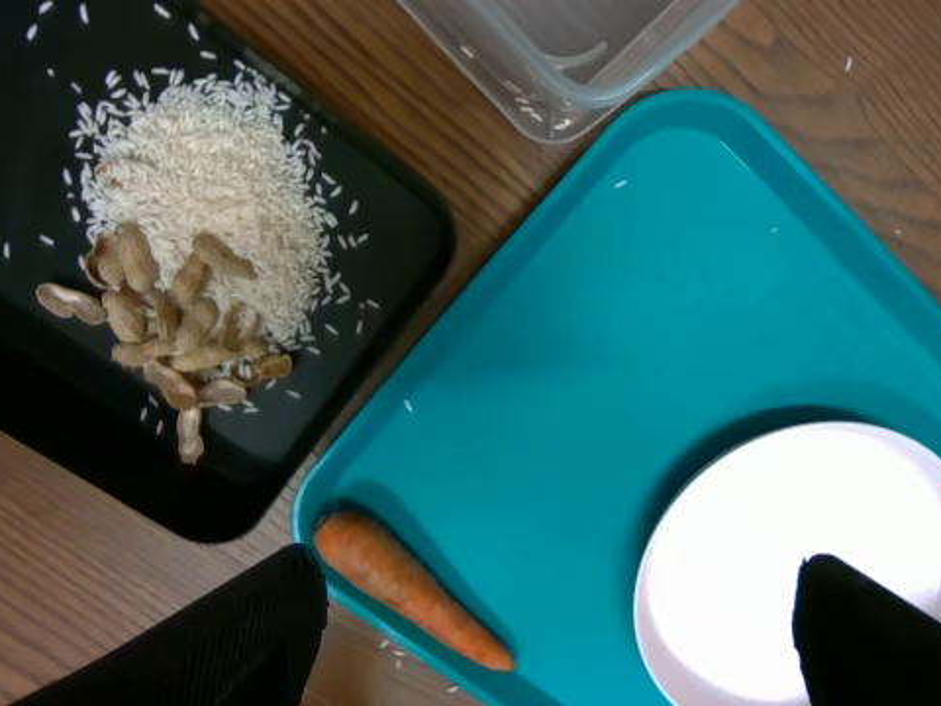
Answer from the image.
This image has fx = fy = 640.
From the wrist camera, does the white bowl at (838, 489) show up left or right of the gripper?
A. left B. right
B

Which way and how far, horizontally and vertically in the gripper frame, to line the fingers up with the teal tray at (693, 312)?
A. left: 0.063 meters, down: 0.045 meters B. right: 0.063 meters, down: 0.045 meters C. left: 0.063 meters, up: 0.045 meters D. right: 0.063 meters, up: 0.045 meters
B

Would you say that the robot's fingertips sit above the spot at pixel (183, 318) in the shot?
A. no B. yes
A

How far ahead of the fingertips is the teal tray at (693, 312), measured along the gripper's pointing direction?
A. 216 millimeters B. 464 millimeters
A

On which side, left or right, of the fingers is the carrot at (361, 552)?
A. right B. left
B

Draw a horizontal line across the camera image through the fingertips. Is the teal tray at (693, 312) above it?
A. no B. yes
B

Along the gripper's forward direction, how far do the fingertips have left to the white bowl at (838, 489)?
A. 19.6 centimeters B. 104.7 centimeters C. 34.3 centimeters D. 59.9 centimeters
A

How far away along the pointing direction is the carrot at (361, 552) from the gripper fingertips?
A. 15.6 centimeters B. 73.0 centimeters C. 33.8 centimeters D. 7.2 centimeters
A

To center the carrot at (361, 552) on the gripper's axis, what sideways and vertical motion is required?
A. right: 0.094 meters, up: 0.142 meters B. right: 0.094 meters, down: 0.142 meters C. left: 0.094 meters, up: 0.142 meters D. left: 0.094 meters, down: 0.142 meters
D

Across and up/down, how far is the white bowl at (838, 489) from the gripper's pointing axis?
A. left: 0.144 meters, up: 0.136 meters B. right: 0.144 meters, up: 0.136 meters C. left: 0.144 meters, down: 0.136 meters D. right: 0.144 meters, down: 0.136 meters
D

